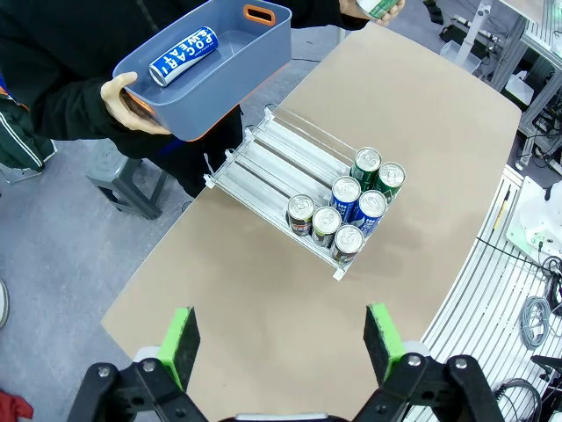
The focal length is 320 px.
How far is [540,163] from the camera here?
1.591m

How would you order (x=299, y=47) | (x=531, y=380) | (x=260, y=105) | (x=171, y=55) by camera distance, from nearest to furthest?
(x=171, y=55), (x=531, y=380), (x=260, y=105), (x=299, y=47)

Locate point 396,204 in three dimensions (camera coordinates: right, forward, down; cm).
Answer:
(26.0, 68.7, -1.9)

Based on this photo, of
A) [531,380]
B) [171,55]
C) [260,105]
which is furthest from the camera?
[260,105]

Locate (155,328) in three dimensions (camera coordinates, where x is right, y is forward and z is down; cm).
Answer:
(-28.2, 63.6, 25.8)

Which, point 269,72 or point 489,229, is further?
point 489,229

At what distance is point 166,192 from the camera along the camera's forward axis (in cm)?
174.5

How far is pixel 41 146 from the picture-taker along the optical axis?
1727 millimetres

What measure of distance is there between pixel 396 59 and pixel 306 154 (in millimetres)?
438

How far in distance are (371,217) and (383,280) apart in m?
0.175

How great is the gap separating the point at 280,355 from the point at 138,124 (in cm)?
51.4

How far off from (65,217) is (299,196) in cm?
185.9

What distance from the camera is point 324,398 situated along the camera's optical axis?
56.6 cm

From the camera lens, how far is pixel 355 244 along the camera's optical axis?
0.540m

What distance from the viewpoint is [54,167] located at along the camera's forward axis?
1.884 meters

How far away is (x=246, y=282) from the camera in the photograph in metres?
0.658

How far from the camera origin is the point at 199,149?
100.1 cm

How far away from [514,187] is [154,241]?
1.689 m

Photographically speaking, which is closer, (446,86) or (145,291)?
(145,291)

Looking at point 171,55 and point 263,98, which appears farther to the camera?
point 263,98

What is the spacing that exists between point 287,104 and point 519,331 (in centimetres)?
92.0

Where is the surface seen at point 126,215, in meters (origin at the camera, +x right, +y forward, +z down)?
(-0.925, 1.718, 0.018)

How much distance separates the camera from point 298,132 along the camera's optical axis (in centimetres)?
76.5
